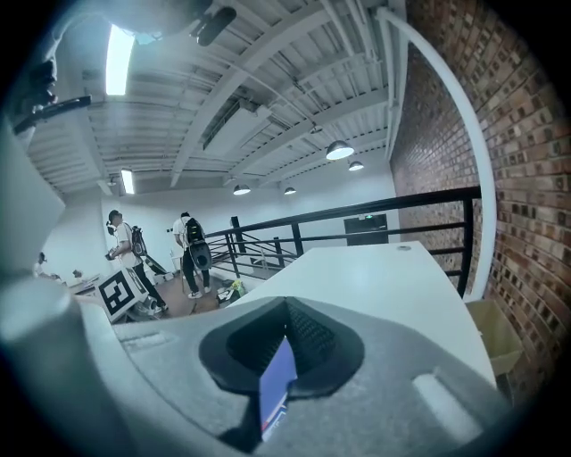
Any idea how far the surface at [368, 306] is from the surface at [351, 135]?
15.3 feet
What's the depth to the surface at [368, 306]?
0.9 feet
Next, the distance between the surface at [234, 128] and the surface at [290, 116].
4.0 feet
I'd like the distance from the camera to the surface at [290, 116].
7.6 feet
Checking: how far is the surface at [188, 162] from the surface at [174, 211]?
5.3 feet
